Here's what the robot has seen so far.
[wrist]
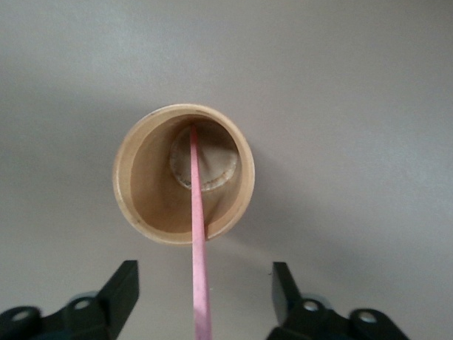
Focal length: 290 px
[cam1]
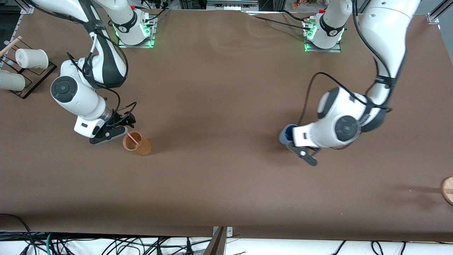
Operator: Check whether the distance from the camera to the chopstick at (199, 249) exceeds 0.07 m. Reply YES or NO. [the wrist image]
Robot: YES
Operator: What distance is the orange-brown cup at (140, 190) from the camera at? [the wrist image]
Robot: 0.184 m
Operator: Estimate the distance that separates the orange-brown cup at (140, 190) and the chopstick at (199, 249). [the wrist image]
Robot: 0.059 m
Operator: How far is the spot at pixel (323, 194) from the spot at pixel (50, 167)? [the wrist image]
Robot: 0.281 m
